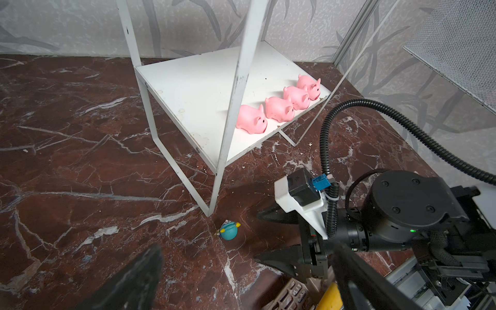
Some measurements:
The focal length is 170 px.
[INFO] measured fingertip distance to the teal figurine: 0.202 meters
